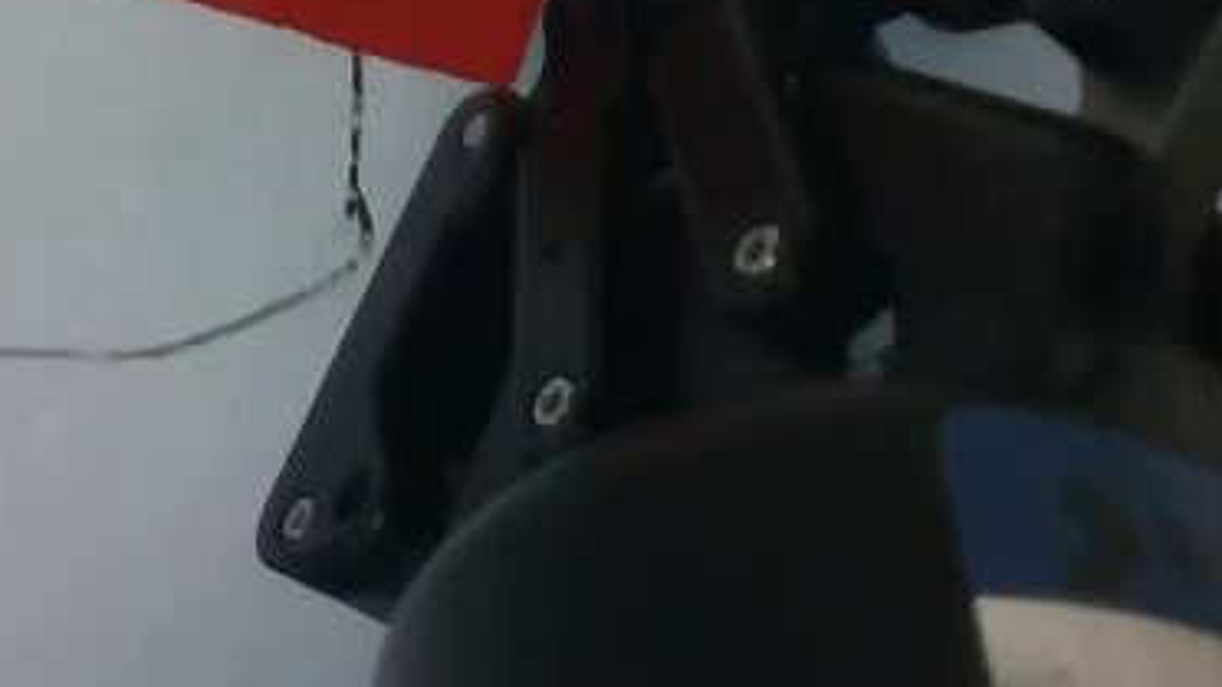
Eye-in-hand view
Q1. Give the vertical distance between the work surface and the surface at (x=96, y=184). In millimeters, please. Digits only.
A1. 0

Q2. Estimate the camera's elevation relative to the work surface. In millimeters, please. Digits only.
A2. 235

